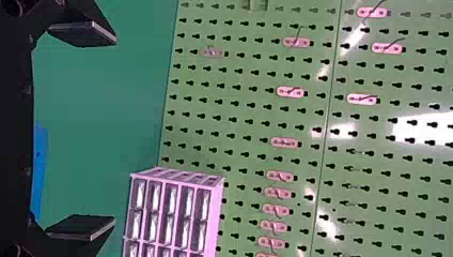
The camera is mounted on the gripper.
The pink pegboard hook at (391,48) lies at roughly 643 mm from the camera.
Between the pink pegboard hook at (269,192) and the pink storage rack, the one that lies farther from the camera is the pink pegboard hook.
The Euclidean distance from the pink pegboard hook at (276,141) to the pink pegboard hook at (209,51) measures 345 mm.
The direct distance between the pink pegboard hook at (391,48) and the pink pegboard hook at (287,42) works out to 286 mm.
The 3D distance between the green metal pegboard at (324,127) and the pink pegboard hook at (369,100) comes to 145 mm.
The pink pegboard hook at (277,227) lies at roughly 680 mm from the camera.
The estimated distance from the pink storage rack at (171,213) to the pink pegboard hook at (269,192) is 291 mm.
